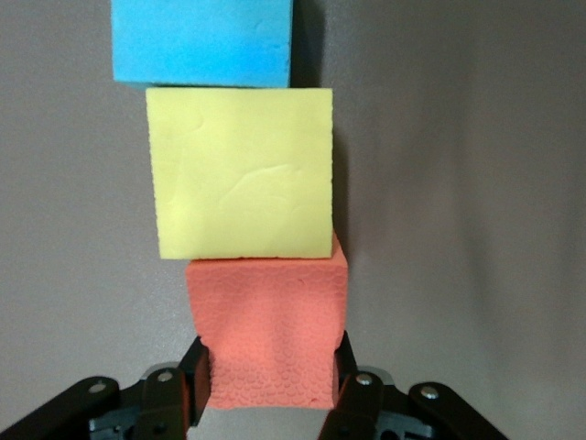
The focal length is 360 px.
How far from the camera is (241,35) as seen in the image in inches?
4.56

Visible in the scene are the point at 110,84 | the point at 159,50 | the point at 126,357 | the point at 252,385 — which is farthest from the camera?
the point at 126,357

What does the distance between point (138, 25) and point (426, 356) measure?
8.62 inches

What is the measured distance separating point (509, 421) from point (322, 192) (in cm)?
21.8

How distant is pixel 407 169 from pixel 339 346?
0.333 ft

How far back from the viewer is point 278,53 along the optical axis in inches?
4.65

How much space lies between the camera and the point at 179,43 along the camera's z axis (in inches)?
4.53

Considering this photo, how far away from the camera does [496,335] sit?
21.6 cm

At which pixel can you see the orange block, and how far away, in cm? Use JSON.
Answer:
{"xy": [268, 330], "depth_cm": 13.4}

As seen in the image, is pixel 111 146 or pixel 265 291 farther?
pixel 111 146

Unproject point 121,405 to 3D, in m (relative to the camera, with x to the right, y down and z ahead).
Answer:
(-0.053, 0.055, 0.107)

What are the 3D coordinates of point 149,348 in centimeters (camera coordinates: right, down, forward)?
(-8.2, 7.0, 19.9)

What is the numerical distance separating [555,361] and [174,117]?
26.1 cm

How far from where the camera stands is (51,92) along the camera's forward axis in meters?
0.167

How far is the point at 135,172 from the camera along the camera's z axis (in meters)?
0.178

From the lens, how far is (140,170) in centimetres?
17.8

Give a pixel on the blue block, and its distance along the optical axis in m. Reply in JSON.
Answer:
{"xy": [200, 41], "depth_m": 0.115}

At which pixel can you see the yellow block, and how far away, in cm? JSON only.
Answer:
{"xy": [242, 174], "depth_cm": 12.3}

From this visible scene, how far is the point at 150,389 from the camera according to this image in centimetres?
10.8

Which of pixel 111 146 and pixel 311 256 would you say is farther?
pixel 111 146
